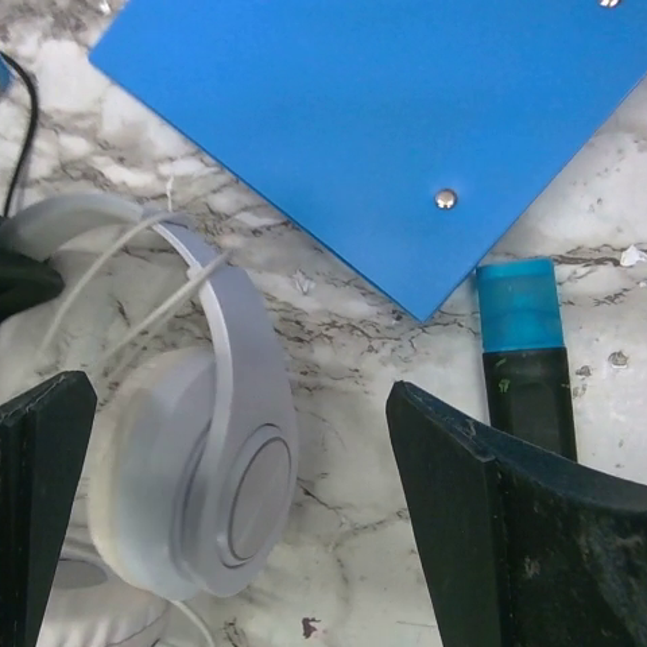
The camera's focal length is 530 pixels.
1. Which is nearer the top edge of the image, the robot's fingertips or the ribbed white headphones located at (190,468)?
the robot's fingertips
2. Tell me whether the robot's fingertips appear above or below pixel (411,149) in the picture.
below
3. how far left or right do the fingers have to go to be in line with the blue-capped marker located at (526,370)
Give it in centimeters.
right: 10.1
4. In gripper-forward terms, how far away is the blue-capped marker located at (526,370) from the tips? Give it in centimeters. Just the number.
2.5
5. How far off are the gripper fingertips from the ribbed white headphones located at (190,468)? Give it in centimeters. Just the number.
2.4
